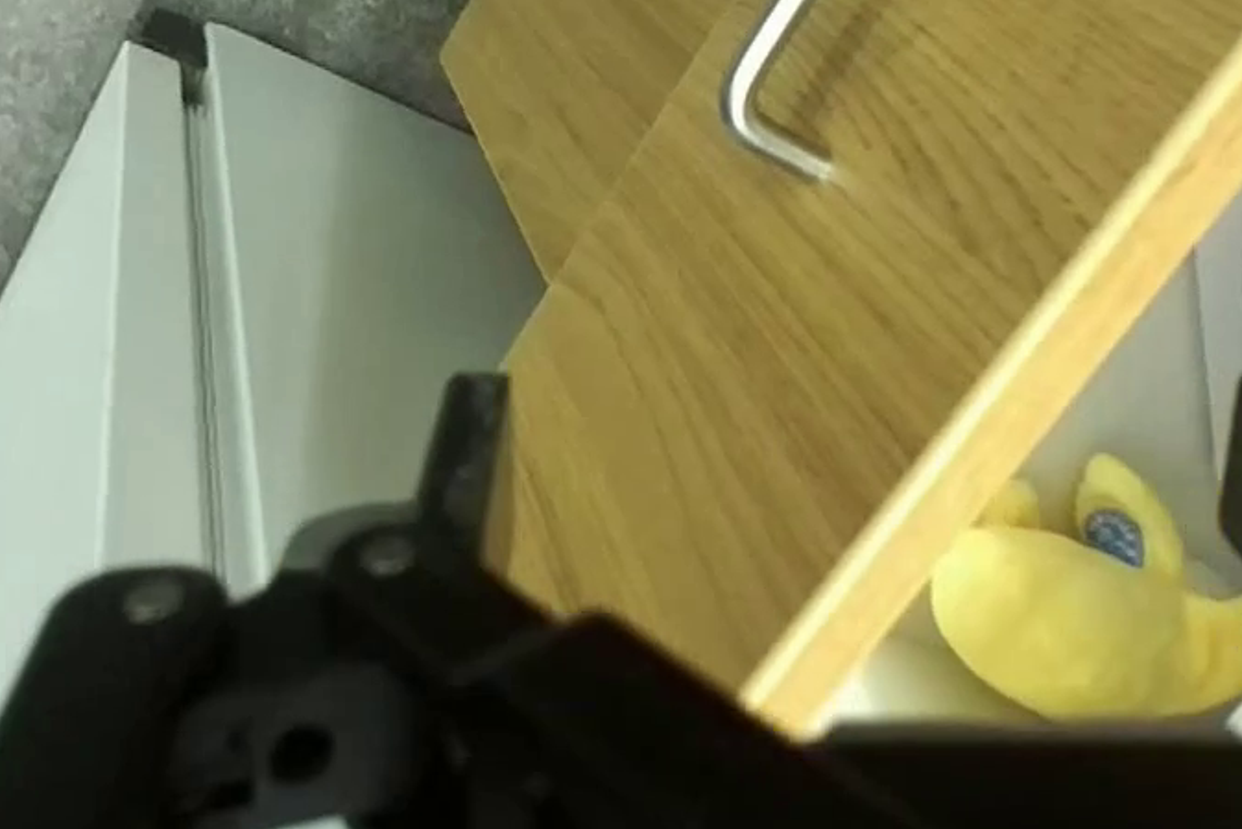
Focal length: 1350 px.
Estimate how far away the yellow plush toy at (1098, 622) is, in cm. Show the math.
Real size: about 7.0 cm
Edges: (1021, 708), (1180, 533)
Apparent size = sqrt((1180 - 1021)^2 + (708 - 533)^2) = 236 px
Distance = focal length * real size / apparent size = 1350 * 7.0 / 236 = 40.0 cm
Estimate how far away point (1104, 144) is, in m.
0.219
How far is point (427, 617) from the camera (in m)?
0.107
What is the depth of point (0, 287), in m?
1.100
